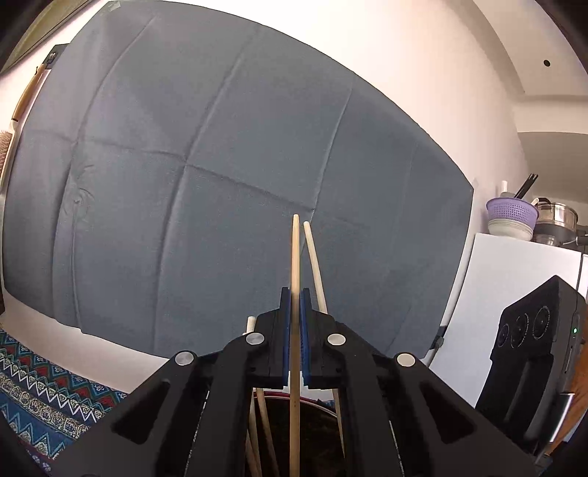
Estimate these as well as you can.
[request] Say which is nearer to the lens: pixel column 451, row 297 or pixel column 326, row 277. Answer in a sentence.
[reply] Out of pixel column 451, row 297 and pixel column 326, row 277, closest to the camera is pixel column 326, row 277.
[request] For this image, is the camera closer to pixel column 157, row 287 or not, when compared with pixel column 402, row 269?
[reply] yes
[request] Pixel column 465, row 321 or pixel column 445, row 89: which one is nearer the camera? Answer in a sentence.
[reply] Checking pixel column 465, row 321 against pixel column 445, row 89, the one with less depth is pixel column 445, row 89.
[request] From the camera, how far is pixel column 174, row 343? Answer in a sentence.
[reply] The camera's distance to pixel column 174, row 343 comes out to 30.1 cm.
[request] I'm wondering how far pixel column 402, row 269 is from pixel column 465, row 321. Answer in a sentence.
[reply] Measured in 3D, the distance from pixel column 465, row 321 to pixel column 402, row 269 is 42.7 cm.
